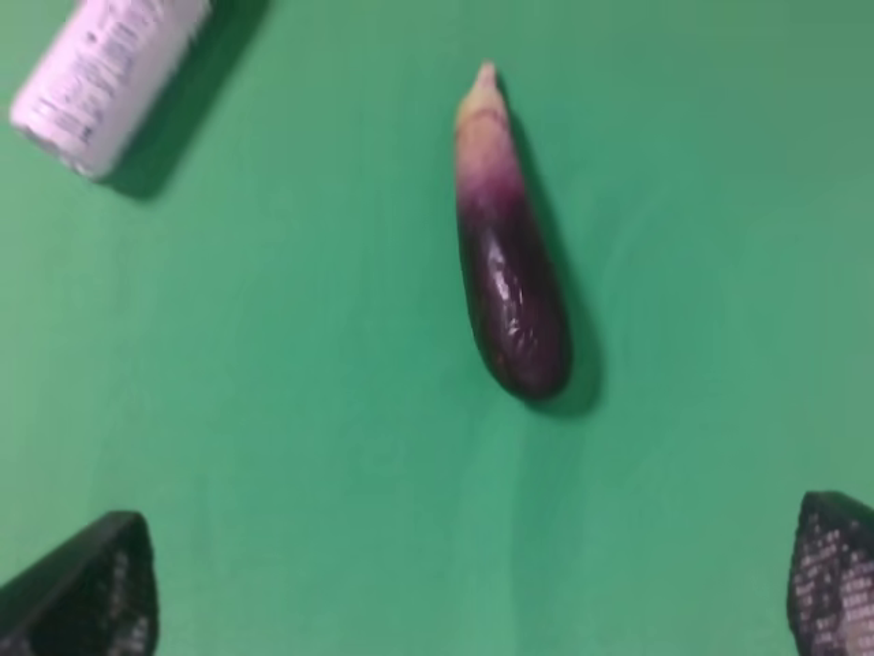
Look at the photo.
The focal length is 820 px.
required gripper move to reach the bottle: Left by 158 millimetres, up by 27 millimetres, forward by 279 millimetres
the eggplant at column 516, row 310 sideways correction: Right by 31 millimetres
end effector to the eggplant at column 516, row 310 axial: 228 millimetres
